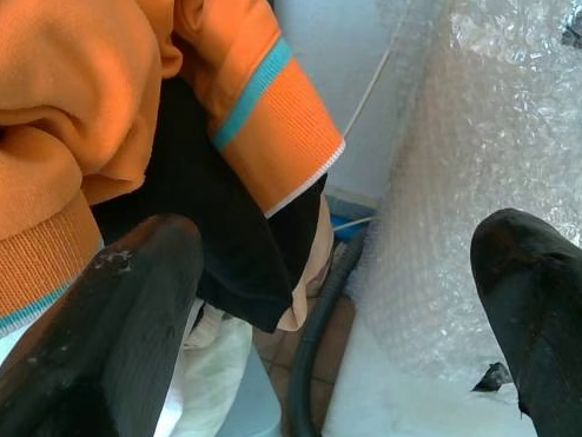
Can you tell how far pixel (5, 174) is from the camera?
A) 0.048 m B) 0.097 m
B
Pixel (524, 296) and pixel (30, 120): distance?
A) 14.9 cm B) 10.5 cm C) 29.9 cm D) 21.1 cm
B
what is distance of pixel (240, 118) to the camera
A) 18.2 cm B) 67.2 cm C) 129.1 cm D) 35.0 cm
A
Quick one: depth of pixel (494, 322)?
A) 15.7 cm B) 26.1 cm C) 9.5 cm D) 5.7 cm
C
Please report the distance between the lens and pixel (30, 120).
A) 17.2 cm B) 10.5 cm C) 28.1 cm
B
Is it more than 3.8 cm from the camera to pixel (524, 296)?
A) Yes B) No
A
